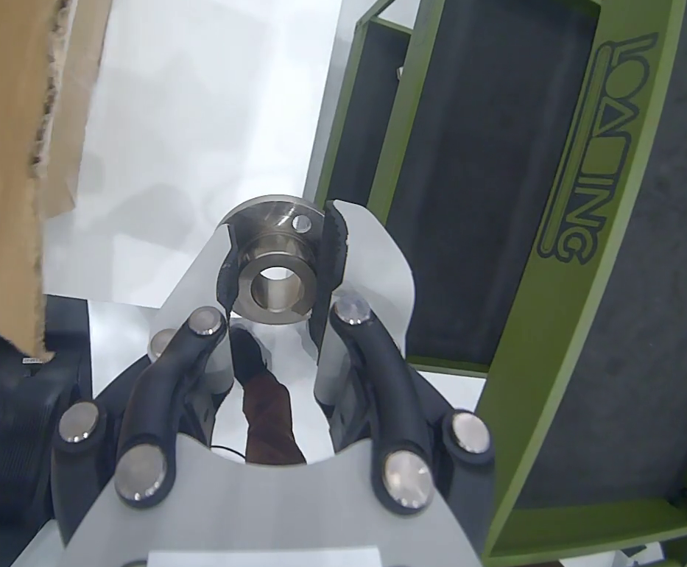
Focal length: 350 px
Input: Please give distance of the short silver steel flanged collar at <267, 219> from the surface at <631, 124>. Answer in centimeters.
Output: About 26.0 centimeters
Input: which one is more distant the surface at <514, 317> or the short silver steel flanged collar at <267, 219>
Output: The surface at <514, 317>
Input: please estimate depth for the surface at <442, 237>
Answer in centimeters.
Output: About 63.6 centimeters
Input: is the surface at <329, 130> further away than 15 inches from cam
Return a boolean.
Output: True
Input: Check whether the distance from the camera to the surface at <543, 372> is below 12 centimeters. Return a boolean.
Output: False
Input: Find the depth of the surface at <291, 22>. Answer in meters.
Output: About 0.284 meters
